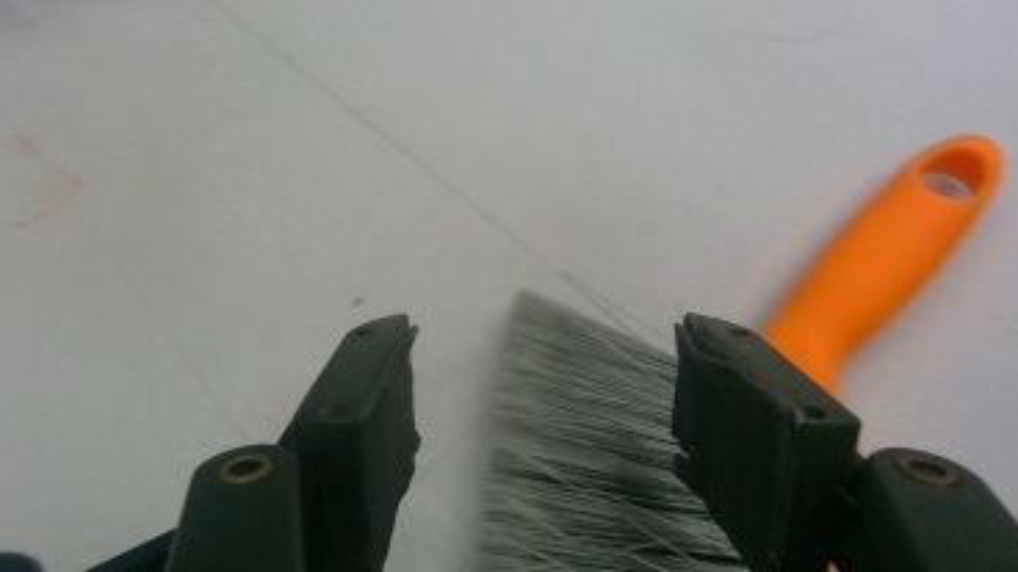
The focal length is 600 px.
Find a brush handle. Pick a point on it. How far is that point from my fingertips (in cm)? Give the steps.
Where the fingertips would meet: pixel (538, 363), depth ≈ 11.2 cm
Brush handle: pixel (894, 244), depth ≈ 16.1 cm
Ahead = object depth - fingertip depth = 16.1 - 11.2 = 4.9 cm
Right of the fingertips ≈ 10.0 cm
Down from the fingertips ≈ -2.9 cm
Distance = √(ahead² + right² + down²) = √(4.9² + 10.0² + (-2.9)²) = 11.5 cm
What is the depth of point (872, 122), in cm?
20.1
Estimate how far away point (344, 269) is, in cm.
17.5
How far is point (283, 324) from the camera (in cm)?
16.6
